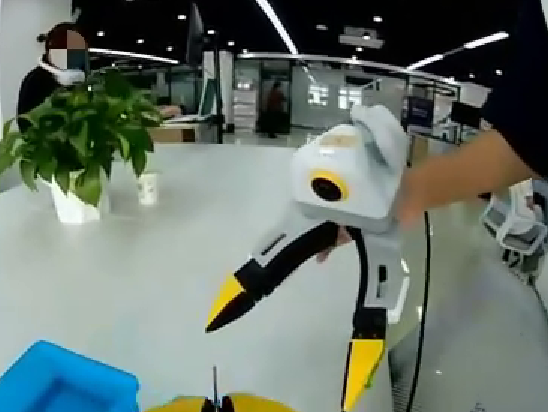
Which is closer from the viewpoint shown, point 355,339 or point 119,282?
point 355,339

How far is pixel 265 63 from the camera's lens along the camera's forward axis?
5450mm

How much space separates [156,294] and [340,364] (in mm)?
260

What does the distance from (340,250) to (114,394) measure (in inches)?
17.84

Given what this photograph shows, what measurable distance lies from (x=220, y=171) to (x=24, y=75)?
2.72 meters

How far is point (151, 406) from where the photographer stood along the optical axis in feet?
0.76

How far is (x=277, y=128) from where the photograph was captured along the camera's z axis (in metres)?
5.75

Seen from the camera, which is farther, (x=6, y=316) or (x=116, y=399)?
(x=6, y=316)

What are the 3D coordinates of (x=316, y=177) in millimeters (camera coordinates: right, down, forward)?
(28, -19, 209)

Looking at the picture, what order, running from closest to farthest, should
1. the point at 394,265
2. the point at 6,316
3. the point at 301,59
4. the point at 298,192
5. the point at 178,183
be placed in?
the point at 394,265 < the point at 298,192 < the point at 6,316 < the point at 178,183 < the point at 301,59

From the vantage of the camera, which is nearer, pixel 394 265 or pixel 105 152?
pixel 394 265

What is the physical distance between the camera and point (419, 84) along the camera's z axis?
210.73 inches

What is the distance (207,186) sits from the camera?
919 millimetres

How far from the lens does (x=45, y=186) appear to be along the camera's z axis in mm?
915

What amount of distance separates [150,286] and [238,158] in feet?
3.35

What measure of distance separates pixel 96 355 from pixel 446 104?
21.472 ft

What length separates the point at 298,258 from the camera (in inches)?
9.90

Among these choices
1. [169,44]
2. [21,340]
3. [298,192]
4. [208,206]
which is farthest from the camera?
[169,44]

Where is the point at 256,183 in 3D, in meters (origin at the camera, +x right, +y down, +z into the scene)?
(-0.052, -0.070, 0.983)

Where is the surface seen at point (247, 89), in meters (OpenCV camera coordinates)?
(-0.409, -2.163, 5.572)

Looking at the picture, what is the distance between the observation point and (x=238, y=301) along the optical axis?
24.0 cm

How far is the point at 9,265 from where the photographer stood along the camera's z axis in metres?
0.42

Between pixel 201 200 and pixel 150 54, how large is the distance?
544.0cm
